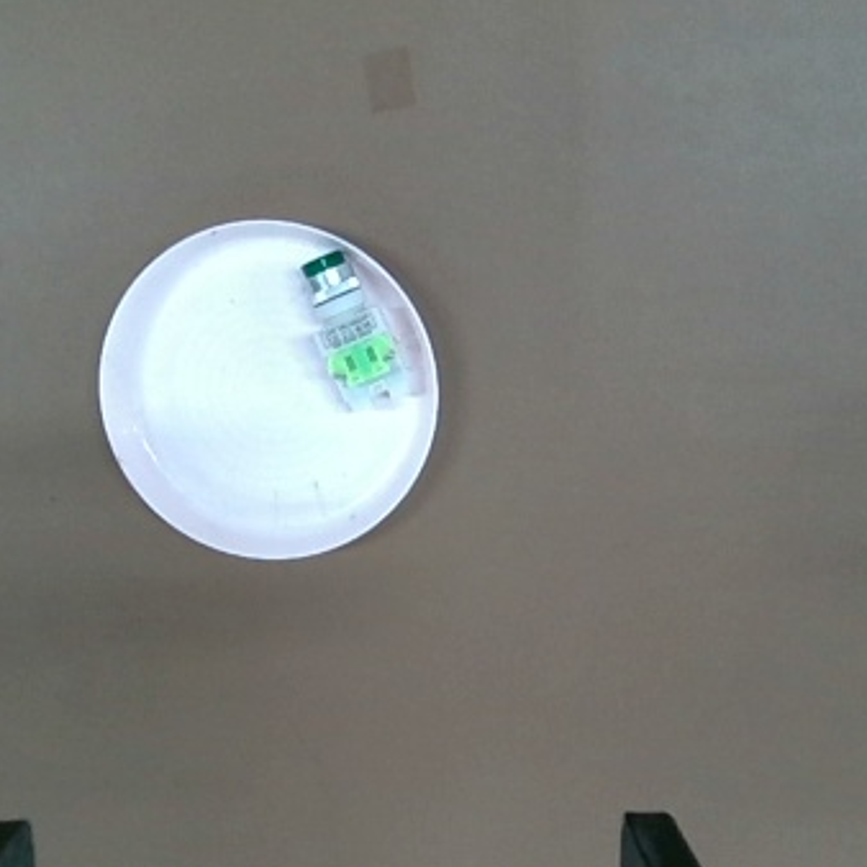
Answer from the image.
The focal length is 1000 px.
**Based on the image, should the gripper go left or right to retreat from the plate located at (214, 414)?**
right

**right or left: where does the plate located at (214, 414) have to go to get to the component?**
right

**Would the fingertips overshoot the level of the component were the gripper moved 20 cm forward along its axis? (yes/no)**
no

